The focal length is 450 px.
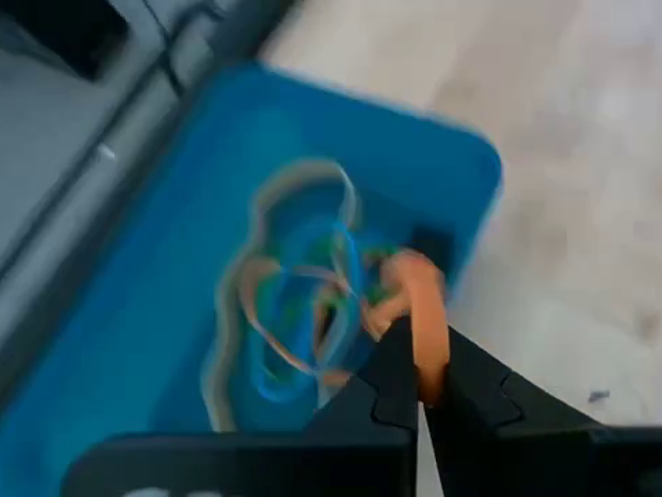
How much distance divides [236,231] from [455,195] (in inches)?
4.51

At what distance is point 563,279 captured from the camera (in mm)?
191

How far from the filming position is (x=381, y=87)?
0.251 meters

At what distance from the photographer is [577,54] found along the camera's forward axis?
22.5 cm

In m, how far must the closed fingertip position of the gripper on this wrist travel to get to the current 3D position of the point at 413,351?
0.024

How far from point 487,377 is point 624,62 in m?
0.225

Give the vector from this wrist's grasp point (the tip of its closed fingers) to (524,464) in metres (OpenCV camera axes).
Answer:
(0.001, 0.003, -0.062)

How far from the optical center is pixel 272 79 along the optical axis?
0.190 m

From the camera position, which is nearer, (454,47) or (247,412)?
(247,412)

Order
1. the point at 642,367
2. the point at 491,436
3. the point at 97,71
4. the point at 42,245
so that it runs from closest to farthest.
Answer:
the point at 491,436
the point at 642,367
the point at 42,245
the point at 97,71

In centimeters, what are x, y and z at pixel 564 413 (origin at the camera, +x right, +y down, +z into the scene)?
(3.2, 2.3, 5.8)

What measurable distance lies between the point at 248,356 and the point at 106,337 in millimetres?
61

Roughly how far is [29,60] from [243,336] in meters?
1.977

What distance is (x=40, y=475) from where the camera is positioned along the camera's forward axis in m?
0.173

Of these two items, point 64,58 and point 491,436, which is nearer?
point 491,436

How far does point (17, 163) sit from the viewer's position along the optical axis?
156.6 centimetres

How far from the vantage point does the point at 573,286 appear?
0.189 m

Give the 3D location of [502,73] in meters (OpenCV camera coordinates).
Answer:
(0.093, -0.094, 0.233)

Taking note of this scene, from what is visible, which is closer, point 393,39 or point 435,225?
point 435,225

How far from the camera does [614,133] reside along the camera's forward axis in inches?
8.08

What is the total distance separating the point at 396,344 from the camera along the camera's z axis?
0.286 feet

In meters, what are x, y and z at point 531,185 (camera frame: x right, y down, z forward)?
(0.098, -0.031, 0.209)

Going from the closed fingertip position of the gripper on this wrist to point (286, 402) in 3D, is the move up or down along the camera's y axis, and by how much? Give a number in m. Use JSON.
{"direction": "down", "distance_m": 0.050}

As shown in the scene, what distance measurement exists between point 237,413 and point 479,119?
0.190m

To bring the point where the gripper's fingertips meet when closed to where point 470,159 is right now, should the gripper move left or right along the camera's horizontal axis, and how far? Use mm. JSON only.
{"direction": "right", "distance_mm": 33}

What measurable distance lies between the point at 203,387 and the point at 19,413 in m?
0.070

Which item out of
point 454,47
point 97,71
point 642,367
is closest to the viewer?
point 642,367
